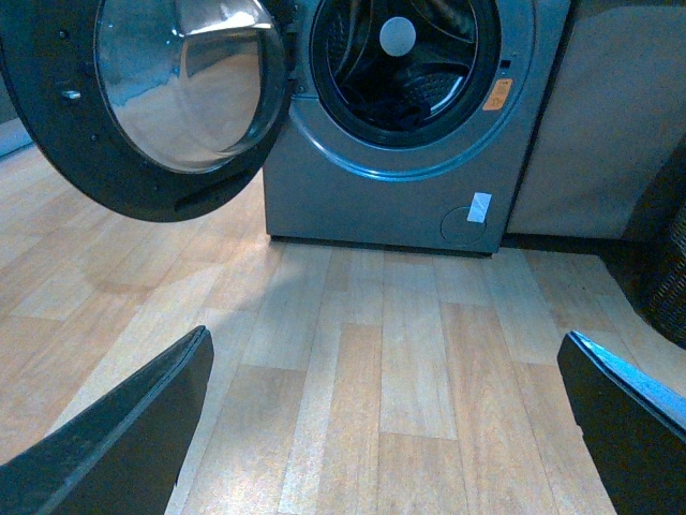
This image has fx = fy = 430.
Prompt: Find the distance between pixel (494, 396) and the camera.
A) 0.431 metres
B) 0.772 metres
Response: B

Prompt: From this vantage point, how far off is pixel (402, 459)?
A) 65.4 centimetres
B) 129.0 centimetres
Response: A

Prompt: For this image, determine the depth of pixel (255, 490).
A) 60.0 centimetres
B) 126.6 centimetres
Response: A

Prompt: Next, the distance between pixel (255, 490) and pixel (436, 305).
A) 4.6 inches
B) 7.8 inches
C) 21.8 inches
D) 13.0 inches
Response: C

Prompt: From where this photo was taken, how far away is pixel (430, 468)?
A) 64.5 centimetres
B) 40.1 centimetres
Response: A

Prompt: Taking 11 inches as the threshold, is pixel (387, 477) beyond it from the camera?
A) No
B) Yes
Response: B

